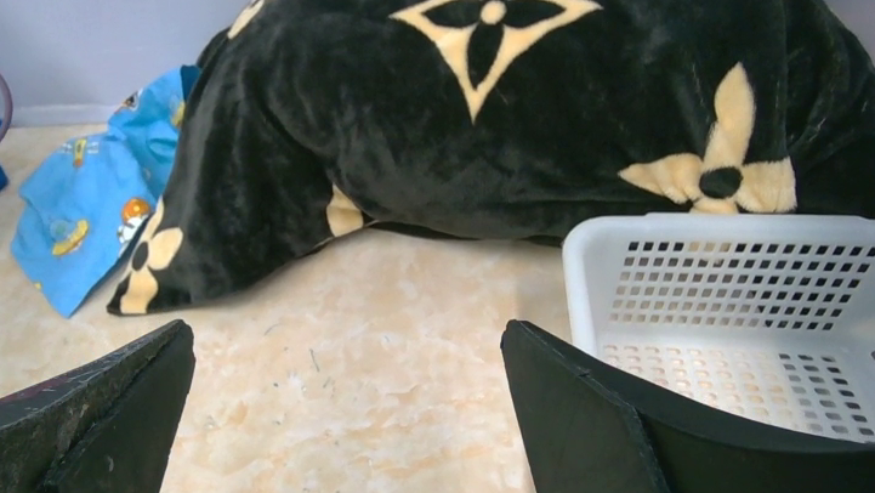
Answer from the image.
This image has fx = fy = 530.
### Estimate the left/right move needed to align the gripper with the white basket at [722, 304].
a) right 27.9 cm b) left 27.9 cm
a

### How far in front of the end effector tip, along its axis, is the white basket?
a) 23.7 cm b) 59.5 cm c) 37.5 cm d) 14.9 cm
d

